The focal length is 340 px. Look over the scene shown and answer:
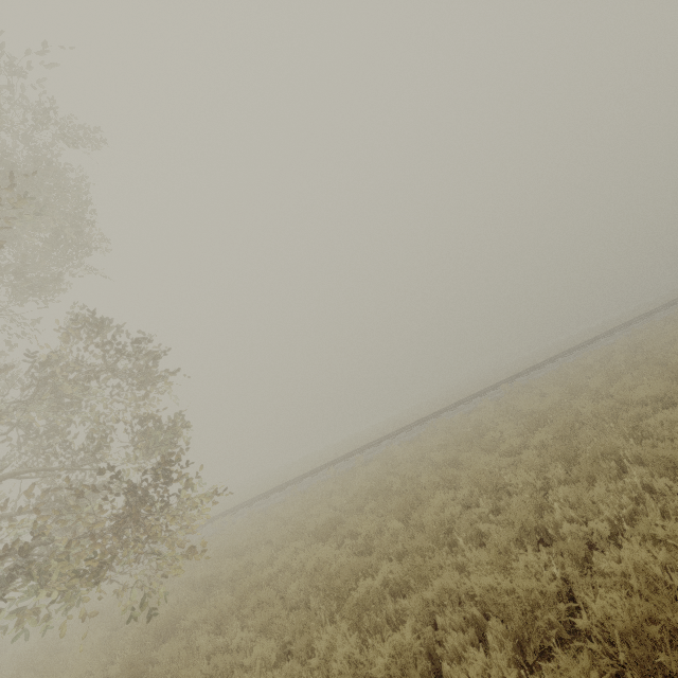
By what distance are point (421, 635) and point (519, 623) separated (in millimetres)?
1177

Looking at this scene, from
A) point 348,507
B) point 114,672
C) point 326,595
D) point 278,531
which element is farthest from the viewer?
point 278,531

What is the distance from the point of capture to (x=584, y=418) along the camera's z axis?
9.62m

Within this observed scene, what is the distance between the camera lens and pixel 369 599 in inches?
213

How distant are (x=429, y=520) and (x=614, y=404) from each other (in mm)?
6390

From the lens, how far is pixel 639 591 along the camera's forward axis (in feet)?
11.9

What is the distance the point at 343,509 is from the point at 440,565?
7072 millimetres

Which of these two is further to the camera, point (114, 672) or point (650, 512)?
point (114, 672)

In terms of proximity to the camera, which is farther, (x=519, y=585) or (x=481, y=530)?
(x=481, y=530)

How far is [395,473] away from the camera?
12891 millimetres

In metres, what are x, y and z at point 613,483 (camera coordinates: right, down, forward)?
(4.52, 2.38, 5.57)

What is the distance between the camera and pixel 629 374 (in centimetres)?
1164

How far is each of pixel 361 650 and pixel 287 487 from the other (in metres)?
17.7

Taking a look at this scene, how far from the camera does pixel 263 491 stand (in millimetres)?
28922

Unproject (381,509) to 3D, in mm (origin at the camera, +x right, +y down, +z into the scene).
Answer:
(1247, 4941, 9852)

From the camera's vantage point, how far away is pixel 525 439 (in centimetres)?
1023

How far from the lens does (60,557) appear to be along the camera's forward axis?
656 centimetres

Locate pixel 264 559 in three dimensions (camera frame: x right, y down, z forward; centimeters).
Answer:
(-207, 612, 940)

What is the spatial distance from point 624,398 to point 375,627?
8.37 metres

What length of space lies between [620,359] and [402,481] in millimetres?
11673

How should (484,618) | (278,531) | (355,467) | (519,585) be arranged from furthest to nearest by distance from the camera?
1. (355,467)
2. (278,531)
3. (484,618)
4. (519,585)

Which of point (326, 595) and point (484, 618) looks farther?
point (326, 595)

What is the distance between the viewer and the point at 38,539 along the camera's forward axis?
859cm
